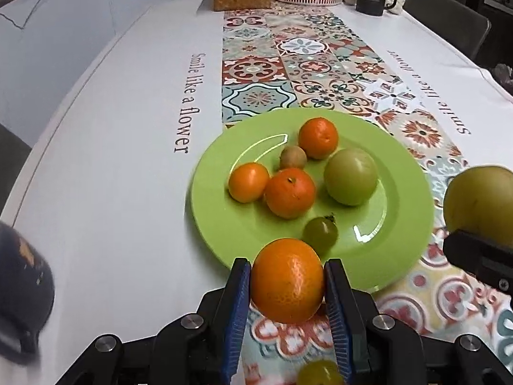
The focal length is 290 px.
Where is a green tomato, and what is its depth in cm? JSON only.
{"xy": [350, 170], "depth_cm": 23.5}
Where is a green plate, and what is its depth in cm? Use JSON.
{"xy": [384, 235], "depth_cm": 23.4}
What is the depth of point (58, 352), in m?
0.156
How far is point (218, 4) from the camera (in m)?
0.652
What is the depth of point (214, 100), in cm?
36.9
